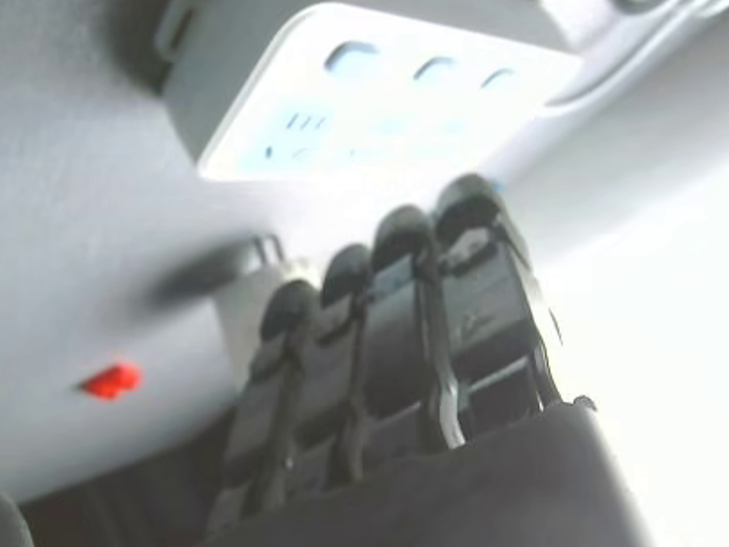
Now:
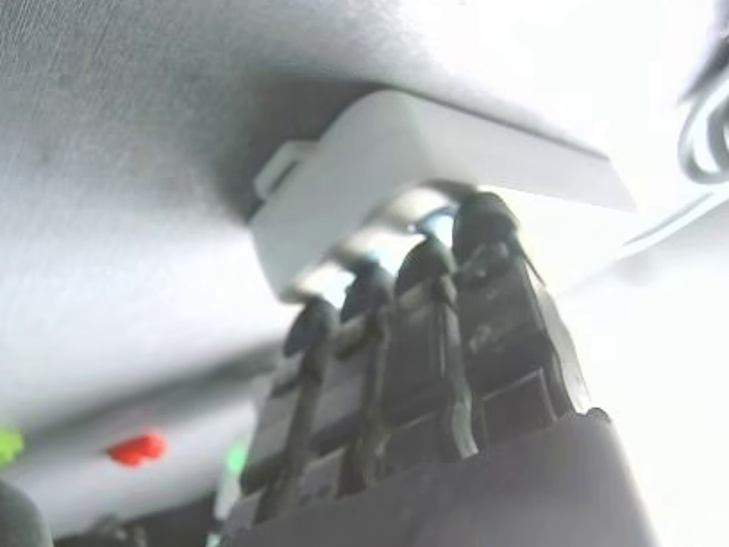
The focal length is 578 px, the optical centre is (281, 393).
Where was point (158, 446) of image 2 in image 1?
[131, 374]
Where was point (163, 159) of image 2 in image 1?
[48, 16]
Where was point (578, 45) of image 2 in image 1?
out of view
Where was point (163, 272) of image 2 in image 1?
[84, 160]
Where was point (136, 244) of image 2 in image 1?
[45, 125]
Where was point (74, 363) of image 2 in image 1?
[17, 278]
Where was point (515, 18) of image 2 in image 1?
out of view
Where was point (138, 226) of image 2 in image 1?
[42, 102]
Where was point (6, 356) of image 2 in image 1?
out of view
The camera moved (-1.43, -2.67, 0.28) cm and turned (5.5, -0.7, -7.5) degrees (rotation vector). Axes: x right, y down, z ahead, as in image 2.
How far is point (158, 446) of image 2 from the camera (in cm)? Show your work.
Match in image 1: (131, 374)
Lens distortion: small
Corrected for the turn = (131, 374) rotated by (-5.5, 0.7, 7.5) degrees = (139, 410)
Shift in y = 410 - 446 = -36 px
Pixels from centre = 410 - 393 = 17 px
Depth = (focal length * move down - pixels from centre * move ahead) / shift = (578 * (-2.67) - 17 * 0.28) / (-36) = (-1543.26 - 4.76) / (-36) = -1548.02 / (-36) = 43.0 cm
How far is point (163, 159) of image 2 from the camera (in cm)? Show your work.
Match in image 1: (48, 16)
Lens distortion: small
Corrected for the turn = (48, 16) rotated by (-5.5, 0.7, 7.5) degrees = (114, 67)
Shift in y = 67 - 159 = -92 px
Pixels from centre = 67 - 393 = -326 px
Depth = (focal length * move down - pixels from centre * move ahead) / shift = (578 * (-2.67) - (-326) * 0.28) / (-92) = (-1543.26 - (-91.28)) / (-92) = -1451.98 / (-92) = 15.8 cm
